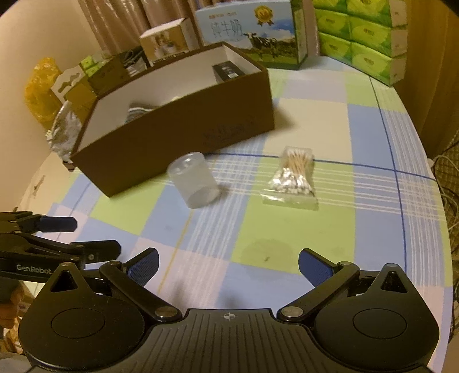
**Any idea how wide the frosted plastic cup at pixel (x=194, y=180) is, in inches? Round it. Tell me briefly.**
About 2 in across.

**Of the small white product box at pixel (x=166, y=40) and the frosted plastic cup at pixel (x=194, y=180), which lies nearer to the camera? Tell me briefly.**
Closer: the frosted plastic cup

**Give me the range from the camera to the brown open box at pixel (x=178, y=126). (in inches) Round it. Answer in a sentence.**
Its depth is about 12 in.

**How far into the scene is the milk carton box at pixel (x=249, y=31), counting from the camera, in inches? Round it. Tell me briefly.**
About 17 in.

